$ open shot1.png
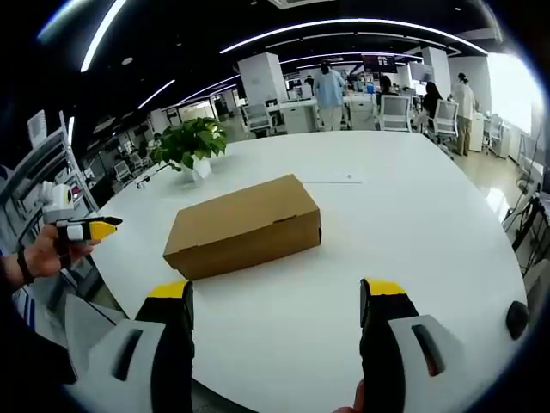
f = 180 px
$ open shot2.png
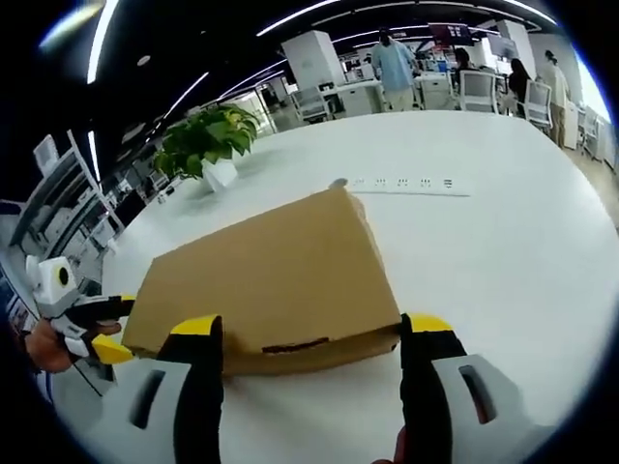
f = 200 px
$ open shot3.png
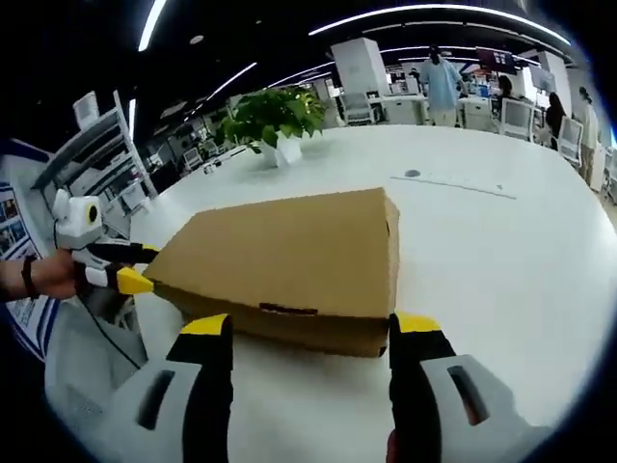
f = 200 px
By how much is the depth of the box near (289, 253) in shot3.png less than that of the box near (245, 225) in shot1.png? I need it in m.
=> 0.144 m.
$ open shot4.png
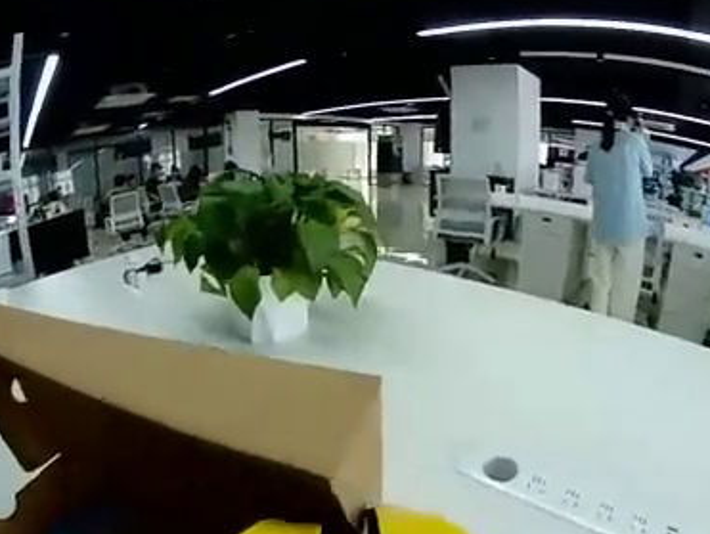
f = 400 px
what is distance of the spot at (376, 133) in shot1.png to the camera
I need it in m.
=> 0.821 m.
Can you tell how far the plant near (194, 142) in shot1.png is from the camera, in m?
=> 0.681 m.
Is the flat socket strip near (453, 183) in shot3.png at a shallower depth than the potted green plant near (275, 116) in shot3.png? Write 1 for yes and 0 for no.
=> 1
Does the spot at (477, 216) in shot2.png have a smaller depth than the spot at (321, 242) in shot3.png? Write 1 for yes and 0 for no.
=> 0
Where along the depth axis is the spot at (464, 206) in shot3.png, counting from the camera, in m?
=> 0.274 m.
